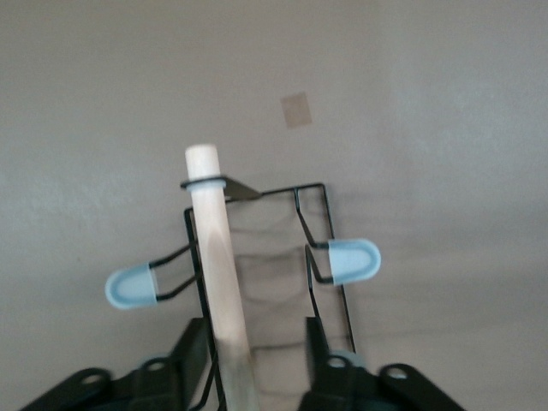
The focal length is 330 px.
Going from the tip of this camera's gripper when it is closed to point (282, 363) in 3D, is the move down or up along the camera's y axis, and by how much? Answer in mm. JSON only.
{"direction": "down", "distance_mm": 75}

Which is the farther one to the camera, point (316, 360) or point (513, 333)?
point (513, 333)

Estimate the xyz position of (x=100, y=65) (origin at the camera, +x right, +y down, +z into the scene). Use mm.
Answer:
(-161, -132, 301)

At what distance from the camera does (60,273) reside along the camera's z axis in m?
0.307

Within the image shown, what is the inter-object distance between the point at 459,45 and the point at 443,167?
10.5 cm

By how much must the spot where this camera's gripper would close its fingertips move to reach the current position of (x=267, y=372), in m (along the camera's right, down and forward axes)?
(0.002, 0.084, 0.132)

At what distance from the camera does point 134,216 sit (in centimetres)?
30.2

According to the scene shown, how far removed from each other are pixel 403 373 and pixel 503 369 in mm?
251

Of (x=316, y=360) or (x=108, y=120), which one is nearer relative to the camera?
(x=316, y=360)

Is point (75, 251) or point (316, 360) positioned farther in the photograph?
point (75, 251)

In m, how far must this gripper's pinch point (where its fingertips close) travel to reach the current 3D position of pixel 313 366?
0.050

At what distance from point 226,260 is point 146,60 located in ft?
0.770

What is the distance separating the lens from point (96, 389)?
0.103m

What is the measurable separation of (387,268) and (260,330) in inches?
4.91

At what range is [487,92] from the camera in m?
0.280

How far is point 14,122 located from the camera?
307mm

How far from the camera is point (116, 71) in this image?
30.0cm

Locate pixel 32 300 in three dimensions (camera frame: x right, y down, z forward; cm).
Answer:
(-23.0, 8.5, 30.9)

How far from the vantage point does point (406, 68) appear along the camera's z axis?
0.284m

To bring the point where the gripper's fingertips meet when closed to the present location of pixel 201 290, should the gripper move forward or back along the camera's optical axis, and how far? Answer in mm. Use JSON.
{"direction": "forward", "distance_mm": 134}

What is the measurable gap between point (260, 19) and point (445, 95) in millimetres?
174

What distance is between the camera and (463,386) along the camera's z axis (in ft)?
0.938

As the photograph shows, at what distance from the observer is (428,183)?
285 mm

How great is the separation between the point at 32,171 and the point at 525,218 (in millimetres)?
443

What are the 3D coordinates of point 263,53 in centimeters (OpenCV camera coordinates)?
(-1.2, -13.7, 29.2)
